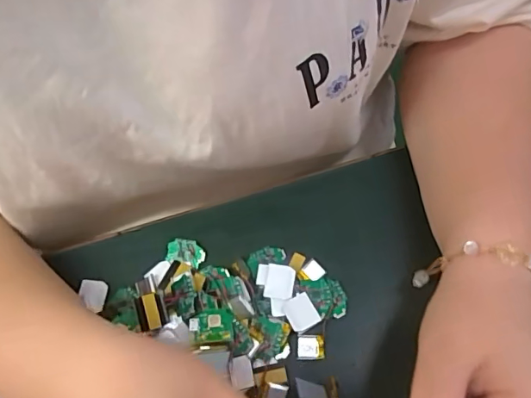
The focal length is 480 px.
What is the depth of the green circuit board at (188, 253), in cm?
32.2
